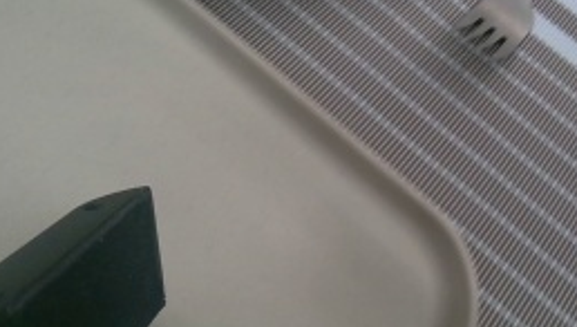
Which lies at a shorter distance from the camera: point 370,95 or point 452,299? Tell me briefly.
Going with point 452,299.
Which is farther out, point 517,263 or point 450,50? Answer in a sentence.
Point 450,50 lies farther out.
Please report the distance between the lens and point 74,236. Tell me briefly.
7.4 centimetres, roughly.
